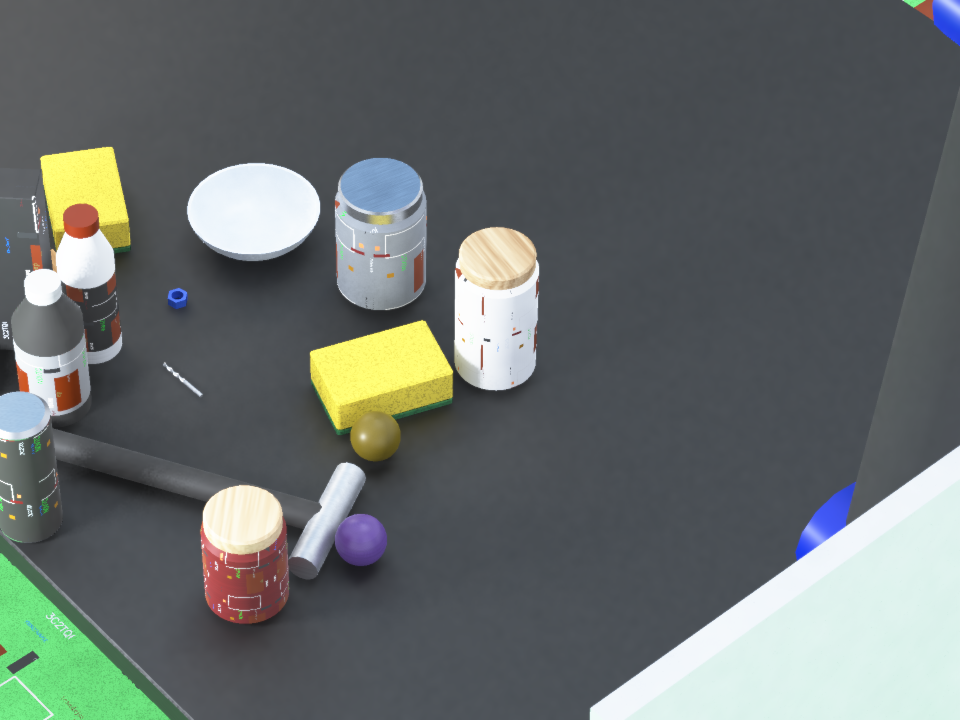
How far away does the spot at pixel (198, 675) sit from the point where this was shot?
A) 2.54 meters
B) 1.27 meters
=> A) 2.54 meters
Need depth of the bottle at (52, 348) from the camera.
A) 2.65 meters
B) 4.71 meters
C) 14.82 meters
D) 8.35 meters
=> A) 2.65 meters
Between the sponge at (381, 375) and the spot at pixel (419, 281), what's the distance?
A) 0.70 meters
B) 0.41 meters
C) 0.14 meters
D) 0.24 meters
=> C) 0.14 meters
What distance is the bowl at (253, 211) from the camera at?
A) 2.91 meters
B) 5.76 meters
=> A) 2.91 meters
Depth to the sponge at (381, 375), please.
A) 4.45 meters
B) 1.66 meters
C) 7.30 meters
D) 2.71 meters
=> D) 2.71 meters
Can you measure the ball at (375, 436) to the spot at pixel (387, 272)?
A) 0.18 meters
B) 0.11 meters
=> A) 0.18 meters
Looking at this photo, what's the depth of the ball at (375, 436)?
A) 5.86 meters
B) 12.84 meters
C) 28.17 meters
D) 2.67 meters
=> D) 2.67 meters
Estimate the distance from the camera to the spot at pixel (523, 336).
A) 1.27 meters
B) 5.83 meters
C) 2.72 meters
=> C) 2.72 meters
